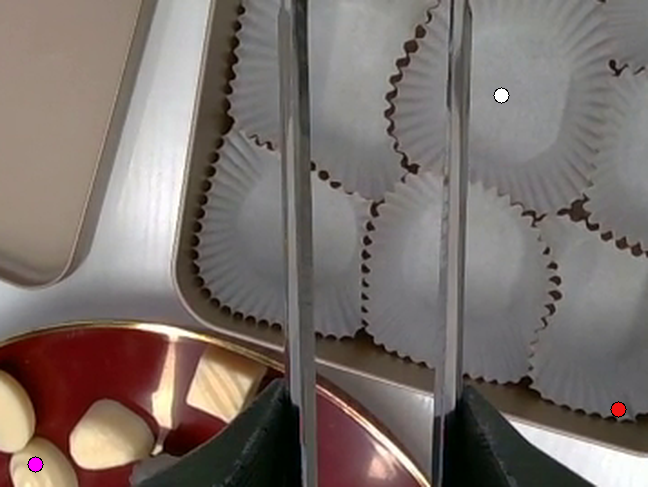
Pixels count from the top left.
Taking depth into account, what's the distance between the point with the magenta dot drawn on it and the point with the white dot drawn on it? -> 25.4 centimeters
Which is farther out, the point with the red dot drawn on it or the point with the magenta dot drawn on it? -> the point with the magenta dot drawn on it
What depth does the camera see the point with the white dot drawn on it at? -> 25.3 centimeters
